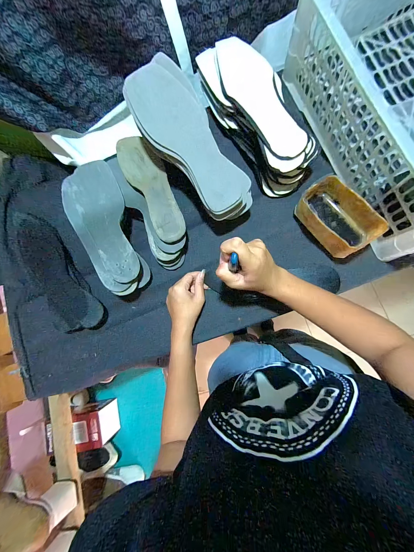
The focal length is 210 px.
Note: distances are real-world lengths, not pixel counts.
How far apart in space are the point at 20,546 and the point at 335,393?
518 mm

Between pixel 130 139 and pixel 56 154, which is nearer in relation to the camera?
pixel 130 139

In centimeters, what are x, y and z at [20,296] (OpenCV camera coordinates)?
(-40.7, 4.4, 45.4)

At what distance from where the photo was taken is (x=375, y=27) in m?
0.398

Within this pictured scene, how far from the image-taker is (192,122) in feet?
1.076

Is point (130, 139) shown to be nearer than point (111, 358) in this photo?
Yes

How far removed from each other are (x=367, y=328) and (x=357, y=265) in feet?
0.444

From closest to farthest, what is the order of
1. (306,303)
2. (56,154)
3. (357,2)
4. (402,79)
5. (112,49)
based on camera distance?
(306,303) < (357,2) < (402,79) < (112,49) < (56,154)

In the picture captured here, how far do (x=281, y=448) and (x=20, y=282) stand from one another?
1.846ft

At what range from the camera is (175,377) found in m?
0.352

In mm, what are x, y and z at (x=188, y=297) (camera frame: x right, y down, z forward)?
(-34, 38, 367)

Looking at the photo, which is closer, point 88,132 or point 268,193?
point 268,193

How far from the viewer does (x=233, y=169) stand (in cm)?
35.3

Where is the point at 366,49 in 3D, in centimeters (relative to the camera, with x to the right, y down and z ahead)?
(31.0, -44.0, 40.3)

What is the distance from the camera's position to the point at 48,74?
0.434 meters

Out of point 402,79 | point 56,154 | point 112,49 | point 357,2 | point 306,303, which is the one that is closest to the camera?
point 306,303

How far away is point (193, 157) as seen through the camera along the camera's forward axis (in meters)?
0.343

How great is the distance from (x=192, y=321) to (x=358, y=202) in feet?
1.082

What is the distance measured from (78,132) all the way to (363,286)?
57.70 inches

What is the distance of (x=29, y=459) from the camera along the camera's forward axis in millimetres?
708

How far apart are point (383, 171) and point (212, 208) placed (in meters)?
0.253

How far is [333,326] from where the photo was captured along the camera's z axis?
0.954 ft

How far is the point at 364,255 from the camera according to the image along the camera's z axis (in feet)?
1.201
